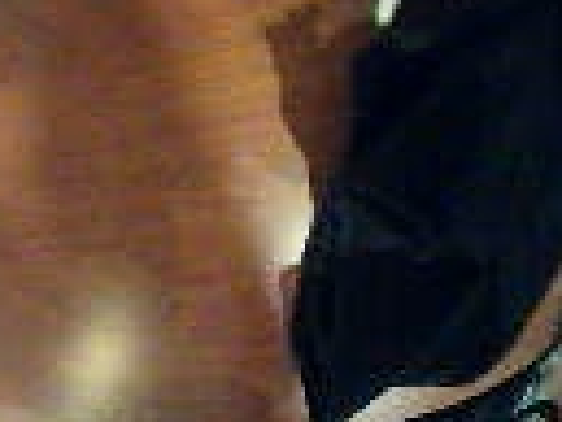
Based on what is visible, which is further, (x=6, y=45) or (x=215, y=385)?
(x=215, y=385)

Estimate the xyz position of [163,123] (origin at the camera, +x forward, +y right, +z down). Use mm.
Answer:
(154, -52, -43)

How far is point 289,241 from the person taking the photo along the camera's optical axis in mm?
194

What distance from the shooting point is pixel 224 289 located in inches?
7.85

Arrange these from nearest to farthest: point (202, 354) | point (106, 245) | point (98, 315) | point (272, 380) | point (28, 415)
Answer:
point (106, 245) < point (98, 315) < point (202, 354) < point (272, 380) < point (28, 415)

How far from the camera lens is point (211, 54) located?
147 mm

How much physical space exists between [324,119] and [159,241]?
106 mm

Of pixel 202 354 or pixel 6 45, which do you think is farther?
pixel 202 354

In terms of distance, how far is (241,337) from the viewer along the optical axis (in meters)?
0.218

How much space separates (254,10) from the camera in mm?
145

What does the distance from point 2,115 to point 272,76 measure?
14.3 centimetres

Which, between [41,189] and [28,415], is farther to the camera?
[28,415]

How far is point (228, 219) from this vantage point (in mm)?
182

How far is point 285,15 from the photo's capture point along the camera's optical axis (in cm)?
14.9

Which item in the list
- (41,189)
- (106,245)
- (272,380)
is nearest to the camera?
(41,189)

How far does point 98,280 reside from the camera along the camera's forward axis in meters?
0.183

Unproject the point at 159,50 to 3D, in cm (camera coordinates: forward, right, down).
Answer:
(14.0, -4.7, -7.5)

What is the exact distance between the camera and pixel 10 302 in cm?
17.8

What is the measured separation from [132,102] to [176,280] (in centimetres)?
10.6

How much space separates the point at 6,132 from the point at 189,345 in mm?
182

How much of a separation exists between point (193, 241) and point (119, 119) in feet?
0.254

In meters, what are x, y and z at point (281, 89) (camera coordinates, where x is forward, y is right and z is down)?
(0.161, 0.004, -0.054)

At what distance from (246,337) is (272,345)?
19mm
